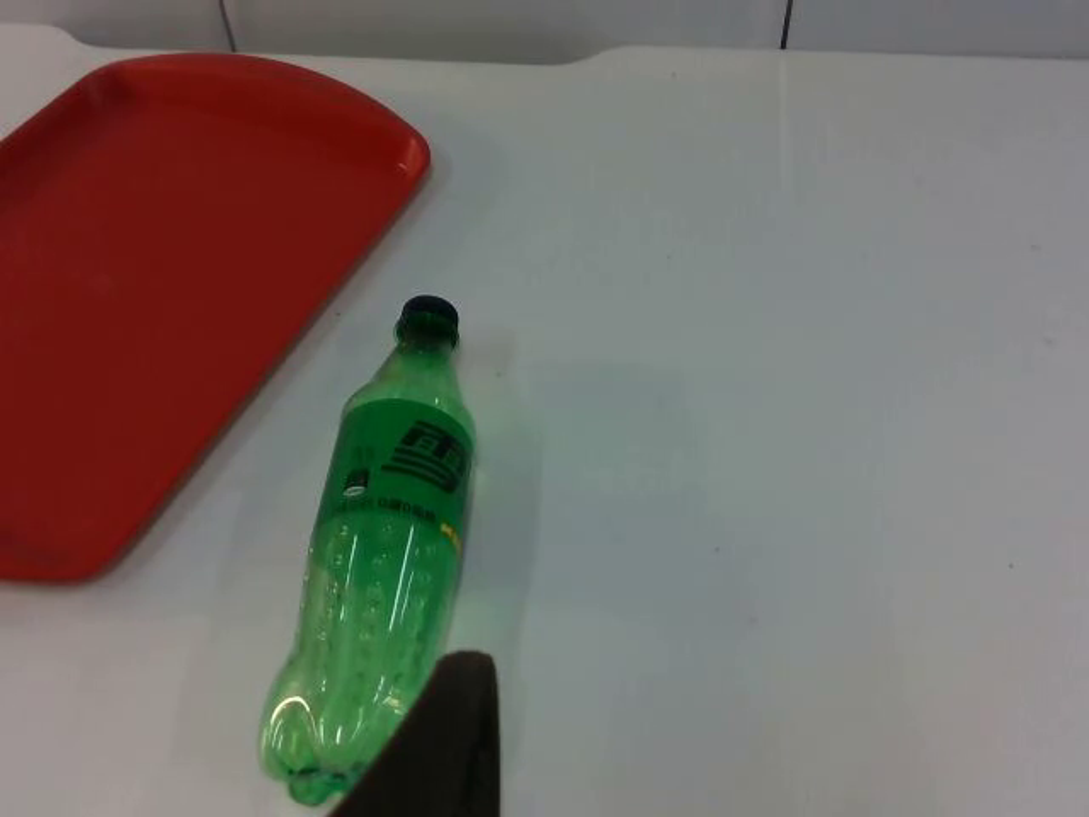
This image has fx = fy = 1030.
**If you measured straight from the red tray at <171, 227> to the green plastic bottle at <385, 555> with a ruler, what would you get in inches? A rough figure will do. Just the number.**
12

